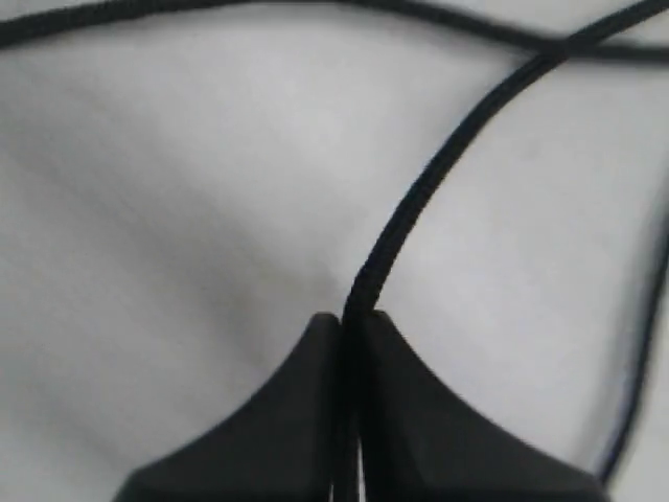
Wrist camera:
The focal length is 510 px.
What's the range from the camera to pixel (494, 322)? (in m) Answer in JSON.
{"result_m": 0.187}
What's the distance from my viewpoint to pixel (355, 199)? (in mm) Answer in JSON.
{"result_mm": 175}
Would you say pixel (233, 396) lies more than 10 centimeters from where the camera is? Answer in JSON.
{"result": true}
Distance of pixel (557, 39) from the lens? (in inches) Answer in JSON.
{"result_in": 6.8}
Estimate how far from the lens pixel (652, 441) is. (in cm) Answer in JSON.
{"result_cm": 20.3}
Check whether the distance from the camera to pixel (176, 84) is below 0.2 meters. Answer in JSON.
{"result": true}
